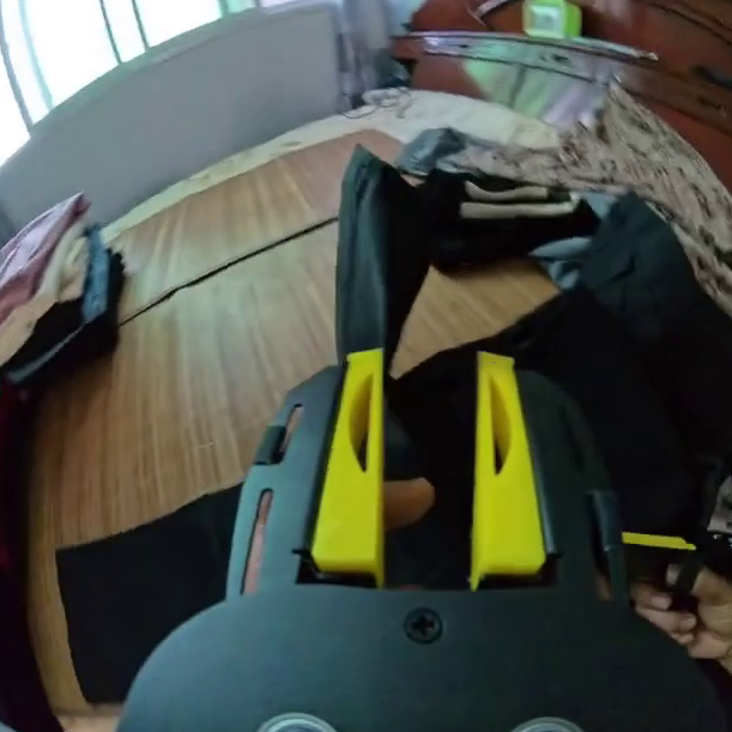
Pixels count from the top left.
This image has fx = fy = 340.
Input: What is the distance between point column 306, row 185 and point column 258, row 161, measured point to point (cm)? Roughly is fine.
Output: 56cm
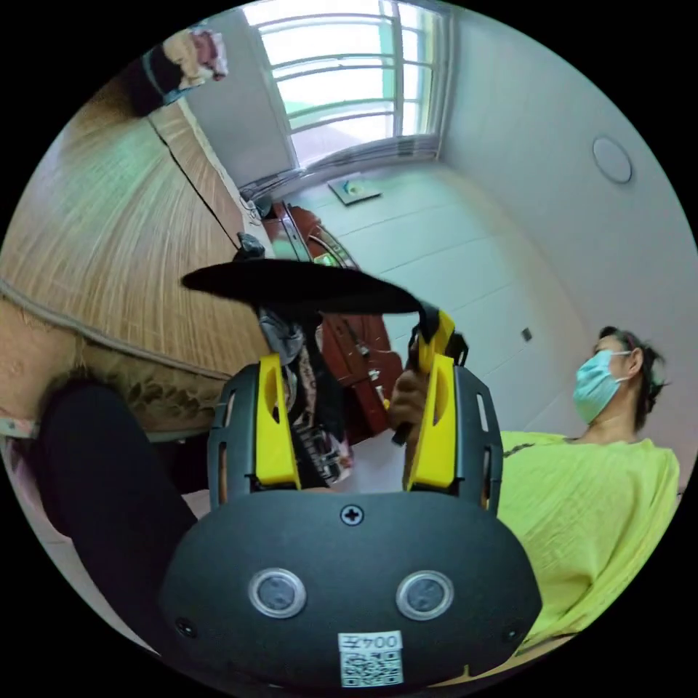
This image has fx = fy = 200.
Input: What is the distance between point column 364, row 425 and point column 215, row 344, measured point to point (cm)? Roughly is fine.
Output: 140cm
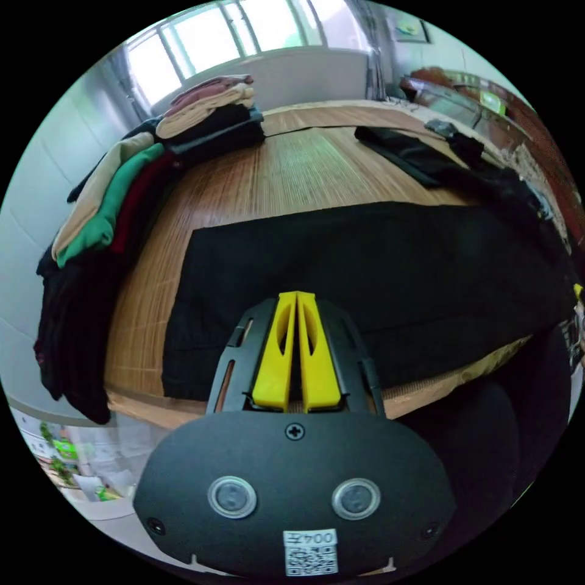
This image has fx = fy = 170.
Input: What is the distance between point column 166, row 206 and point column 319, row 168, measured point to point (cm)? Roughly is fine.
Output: 50cm
